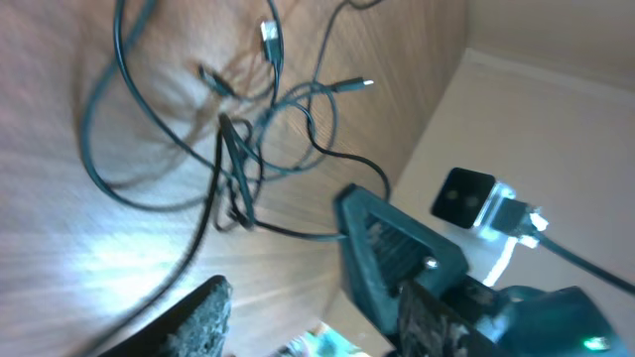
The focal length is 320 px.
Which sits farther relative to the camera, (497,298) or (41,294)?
(41,294)

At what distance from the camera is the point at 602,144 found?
644 millimetres

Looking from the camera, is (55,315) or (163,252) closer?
(55,315)

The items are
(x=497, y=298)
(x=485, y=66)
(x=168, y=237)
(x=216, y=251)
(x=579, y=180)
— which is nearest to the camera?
(x=497, y=298)

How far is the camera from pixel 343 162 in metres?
0.484

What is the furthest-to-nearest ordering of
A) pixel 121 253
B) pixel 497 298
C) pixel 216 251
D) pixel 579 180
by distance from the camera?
pixel 579 180
pixel 216 251
pixel 121 253
pixel 497 298

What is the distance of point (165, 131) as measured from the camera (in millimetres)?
222

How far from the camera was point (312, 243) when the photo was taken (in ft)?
1.727

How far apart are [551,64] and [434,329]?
32.26 inches

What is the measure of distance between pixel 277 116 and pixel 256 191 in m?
0.083

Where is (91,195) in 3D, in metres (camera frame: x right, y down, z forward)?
(-0.143, 0.010, 0.201)

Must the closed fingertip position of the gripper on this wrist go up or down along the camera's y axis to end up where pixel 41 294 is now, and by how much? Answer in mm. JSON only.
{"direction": "down", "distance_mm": 39}

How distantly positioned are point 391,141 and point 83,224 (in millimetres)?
513

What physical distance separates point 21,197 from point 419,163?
0.736m

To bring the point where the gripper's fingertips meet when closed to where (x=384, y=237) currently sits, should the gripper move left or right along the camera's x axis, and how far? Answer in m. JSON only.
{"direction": "right", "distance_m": 0.037}

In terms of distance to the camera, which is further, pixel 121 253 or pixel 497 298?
pixel 121 253

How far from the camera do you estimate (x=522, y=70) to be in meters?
0.716

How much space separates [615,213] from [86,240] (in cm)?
84.2

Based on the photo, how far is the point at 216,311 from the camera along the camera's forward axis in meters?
0.083

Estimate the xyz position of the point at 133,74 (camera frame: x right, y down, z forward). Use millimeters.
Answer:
(-110, -62, 189)

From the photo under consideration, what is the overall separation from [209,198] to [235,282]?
0.146 metres

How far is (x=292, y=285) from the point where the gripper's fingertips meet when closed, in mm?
468

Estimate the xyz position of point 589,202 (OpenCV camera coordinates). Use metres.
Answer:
(0.546, 0.047, 0.640)

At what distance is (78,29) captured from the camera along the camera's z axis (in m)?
0.159

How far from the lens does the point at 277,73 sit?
11.27 inches

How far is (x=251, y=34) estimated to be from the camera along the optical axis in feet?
0.802

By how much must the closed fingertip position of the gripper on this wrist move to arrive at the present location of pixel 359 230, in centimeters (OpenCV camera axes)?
(2.2, -0.7, 7.2)
